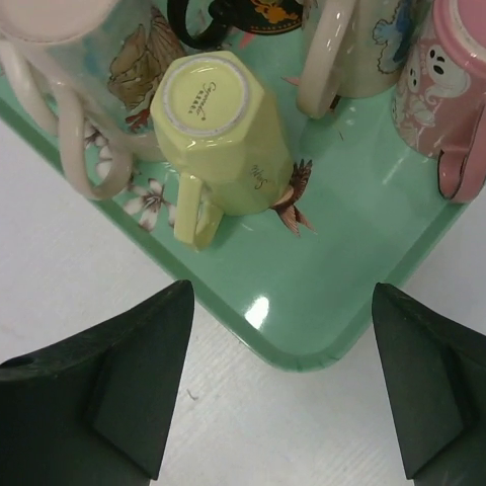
Question: lateral delta fingertips to the handle seen at (465, 166)
Measure in mm. Reply in plain English.
Answer: Taken left-right from the claw, the handle seen at (465, 166) is located 114 mm right.

Question: From this vantage point, how far off is the pink mug seen at (485, 56)? Measure in mm. Reply in plain English.
Answer: The pink mug seen at (485, 56) appears at a camera distance of 207 mm.

Question: What distance is the green tray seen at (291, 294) from the robot's fingertips? Measure in mm. Reply in plain English.
Answer: From the fingertips, the distance to the green tray comes to 160 mm.

Question: If the hand keeps moving straight where it points, how far until the fingertips are level with the base-up mug seen at (219, 132)? Measure in mm. Reply in plain English.
Answer: The forward offset of the base-up mug seen at (219, 132) from the gripper's fingertips along the gripper's axis is 100 mm.

Question: The handle seen at (465, 166): still ahead of the fingertips after they advance 50 mm in the direction they face? (Y/N)
Answer: Y.

Question: Left of the end effector or right of it, where's the pink mug seen at (485, 56)? Reply in plain English.
Answer: In this image, the pink mug seen at (485, 56) sits on the gripper's right.

Question: Is the target, the base-up mug seen at (219, 132), left or right of where the fingers are? Reply in plain English.
Answer: The base-up mug seen at (219, 132) is positioned to the gripper's left.

